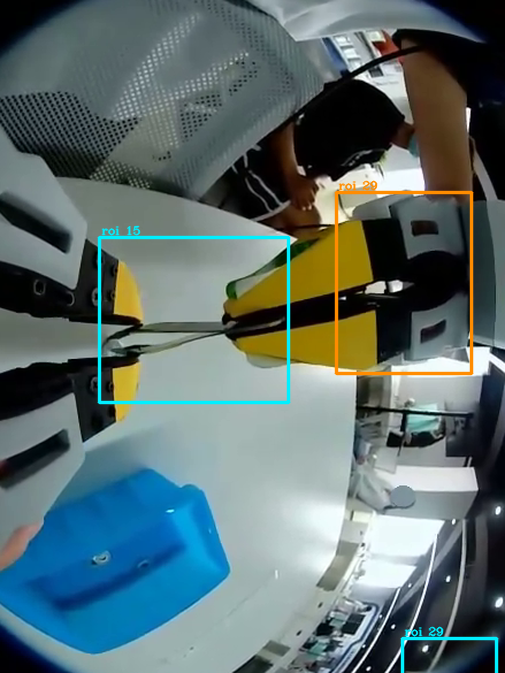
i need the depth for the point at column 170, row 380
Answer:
17.4 cm
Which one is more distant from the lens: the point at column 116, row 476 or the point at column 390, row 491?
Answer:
the point at column 390, row 491
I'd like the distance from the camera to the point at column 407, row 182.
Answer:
283.1 cm
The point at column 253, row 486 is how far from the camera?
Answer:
25.1 cm
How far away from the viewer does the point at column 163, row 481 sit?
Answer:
13.2 cm
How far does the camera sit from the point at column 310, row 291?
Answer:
6.7 cm
